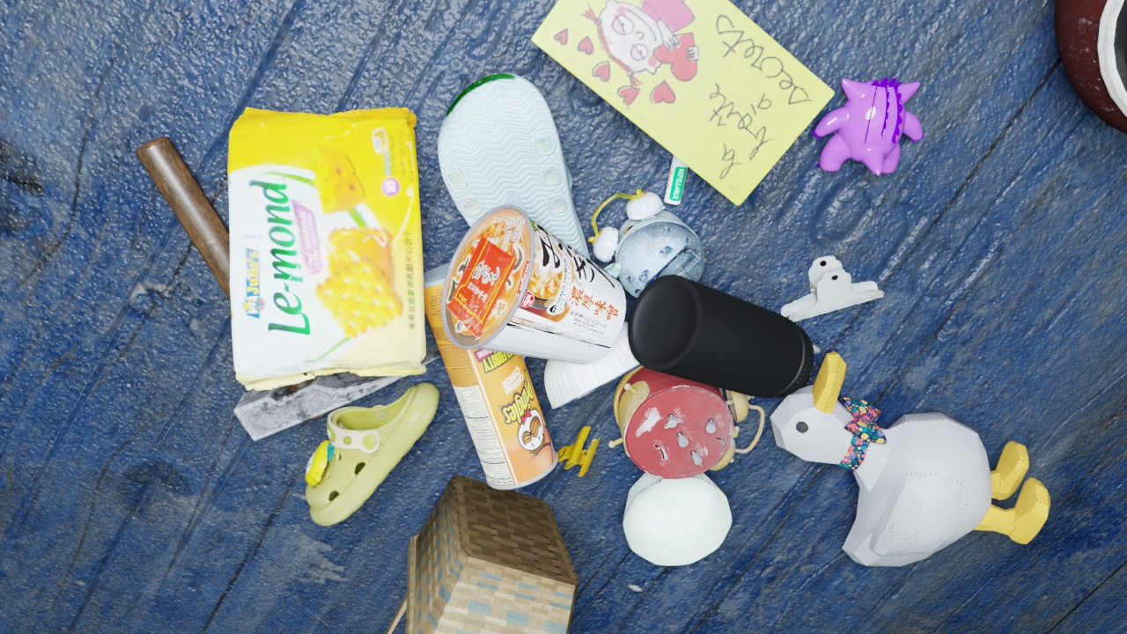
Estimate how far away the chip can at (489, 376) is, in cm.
77.8
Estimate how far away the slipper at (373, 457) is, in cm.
81.5
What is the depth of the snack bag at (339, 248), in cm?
69.7
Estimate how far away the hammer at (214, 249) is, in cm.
76.0
